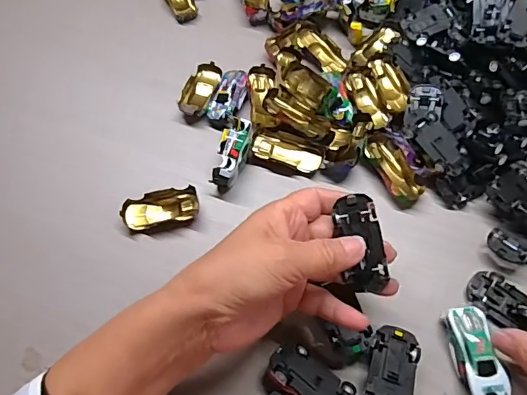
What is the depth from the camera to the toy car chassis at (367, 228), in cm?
30.5
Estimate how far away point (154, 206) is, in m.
0.372
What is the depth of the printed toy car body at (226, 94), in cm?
43.6
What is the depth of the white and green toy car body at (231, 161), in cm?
39.3
